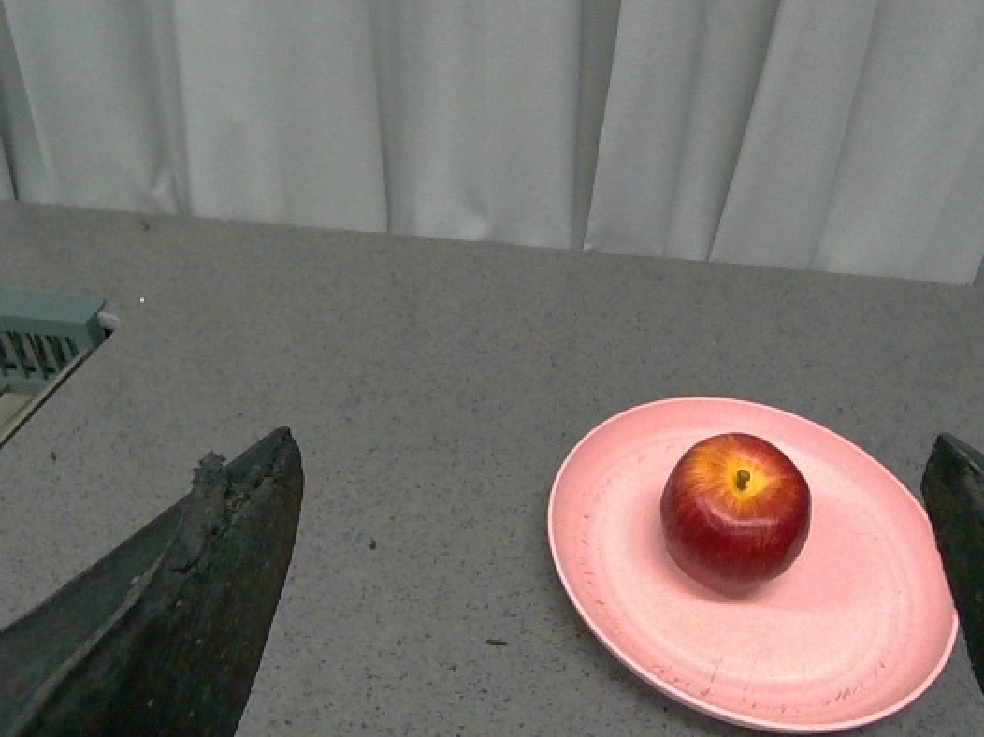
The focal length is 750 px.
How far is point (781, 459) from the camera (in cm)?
40.1
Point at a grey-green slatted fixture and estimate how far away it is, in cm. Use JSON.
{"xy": [6, 337], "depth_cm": 60.6}
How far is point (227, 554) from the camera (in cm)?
7.8
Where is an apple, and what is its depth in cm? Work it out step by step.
Location: (736, 507)
Edge pixels: (682, 570), (784, 456)
Size in the image = sqrt((784 - 682)^2 + (570 - 456)^2) = 153 px
Physical size: about 8.1 cm
Depth = focal length * physical size / size in the image = 750 * 8.1 / 153 = 39.7 cm
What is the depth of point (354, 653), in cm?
37.2
